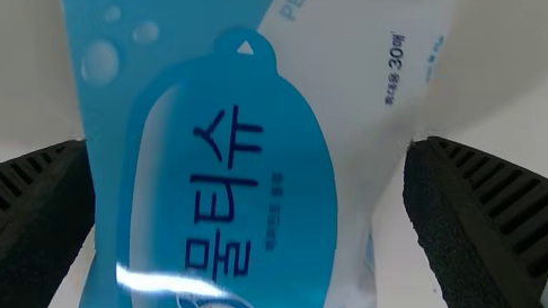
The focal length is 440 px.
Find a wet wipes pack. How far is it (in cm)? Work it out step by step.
Position in the image: (255, 50)
Endpoints: (84, 124), (413, 124)
Size in pixels = 413 - 84 = 329 px
True size ≈ 6.9 cm
Depth = focal length * true size / size in pixels = 440 * 6.9 / 329 = 9.2 cm
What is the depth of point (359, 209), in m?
0.096
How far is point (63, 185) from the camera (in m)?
0.094
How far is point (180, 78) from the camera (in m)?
0.089
